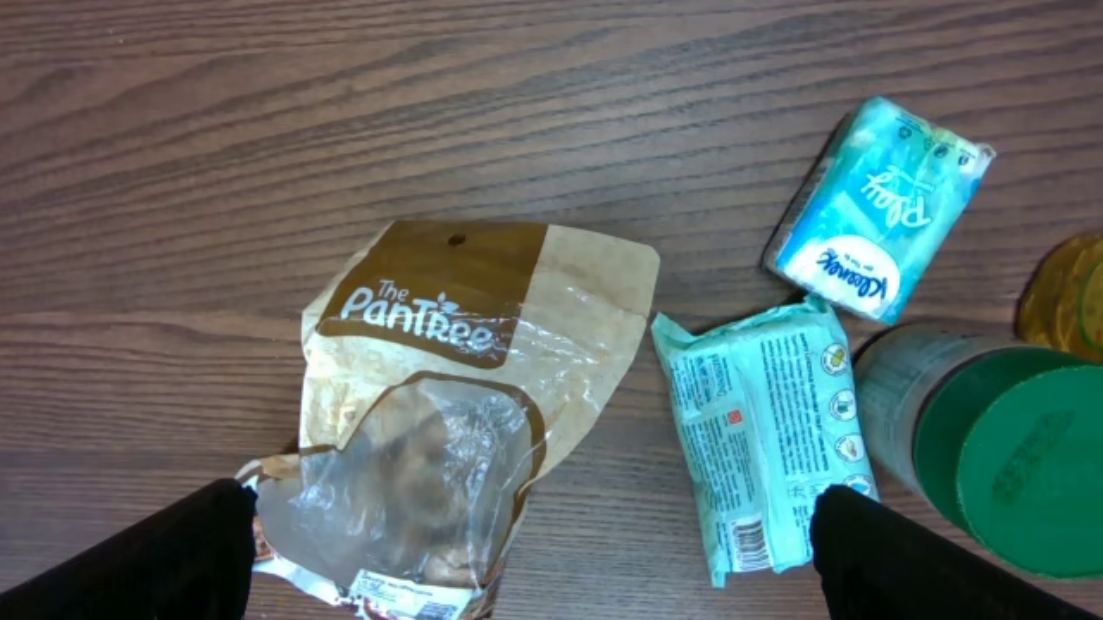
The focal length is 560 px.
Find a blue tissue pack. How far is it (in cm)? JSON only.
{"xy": [879, 205], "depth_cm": 21.0}
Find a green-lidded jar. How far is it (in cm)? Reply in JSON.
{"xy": [998, 457], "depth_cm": 16.3}
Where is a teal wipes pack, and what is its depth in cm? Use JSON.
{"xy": [757, 429], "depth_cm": 22.7}
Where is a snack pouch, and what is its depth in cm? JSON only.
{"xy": [452, 405], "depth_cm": 21.7}
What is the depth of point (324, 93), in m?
0.26
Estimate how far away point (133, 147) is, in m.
0.27
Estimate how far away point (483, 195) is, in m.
0.25
